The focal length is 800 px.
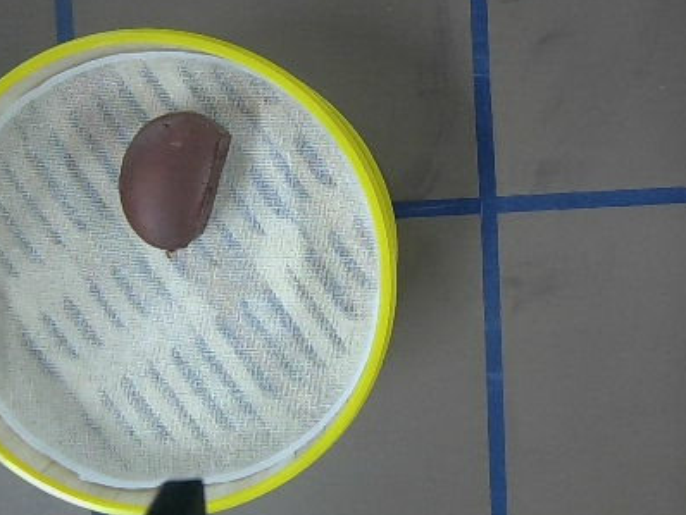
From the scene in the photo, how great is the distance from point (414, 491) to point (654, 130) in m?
0.260

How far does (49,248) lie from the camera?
0.398 m

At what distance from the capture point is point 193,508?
0.141 m

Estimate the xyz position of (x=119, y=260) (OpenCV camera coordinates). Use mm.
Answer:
(-109, 1, 399)

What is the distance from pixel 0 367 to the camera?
15.85 inches

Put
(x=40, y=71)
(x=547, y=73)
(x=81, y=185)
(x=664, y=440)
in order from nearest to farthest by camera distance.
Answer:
(x=40, y=71) → (x=81, y=185) → (x=547, y=73) → (x=664, y=440)

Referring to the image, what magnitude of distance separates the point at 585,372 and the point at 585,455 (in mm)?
51

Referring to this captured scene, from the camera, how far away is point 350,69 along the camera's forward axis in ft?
1.506

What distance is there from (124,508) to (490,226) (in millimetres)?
245

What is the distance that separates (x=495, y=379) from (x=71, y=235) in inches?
9.98

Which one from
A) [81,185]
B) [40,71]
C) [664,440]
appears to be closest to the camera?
[40,71]

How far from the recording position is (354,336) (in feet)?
1.288

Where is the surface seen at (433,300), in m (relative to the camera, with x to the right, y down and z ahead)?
(0.054, 0.026, 0.477)

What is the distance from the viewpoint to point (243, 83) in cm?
37.7

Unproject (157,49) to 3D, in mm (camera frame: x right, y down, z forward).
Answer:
(-86, -97, 371)

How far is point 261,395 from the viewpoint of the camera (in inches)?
15.89

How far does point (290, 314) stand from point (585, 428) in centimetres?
20.5

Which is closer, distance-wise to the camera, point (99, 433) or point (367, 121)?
point (99, 433)

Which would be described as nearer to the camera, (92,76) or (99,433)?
(92,76)

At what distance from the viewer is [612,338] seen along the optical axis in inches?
18.64

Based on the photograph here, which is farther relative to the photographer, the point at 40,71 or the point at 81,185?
the point at 81,185

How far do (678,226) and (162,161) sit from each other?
297mm

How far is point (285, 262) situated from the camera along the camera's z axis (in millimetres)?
395
